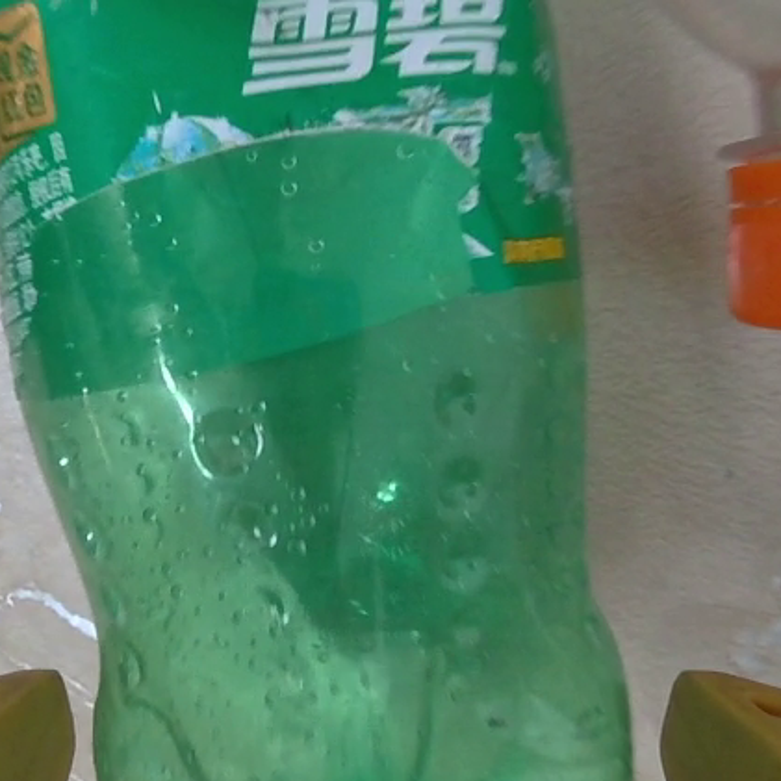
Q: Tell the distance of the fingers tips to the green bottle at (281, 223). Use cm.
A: 6.3cm.
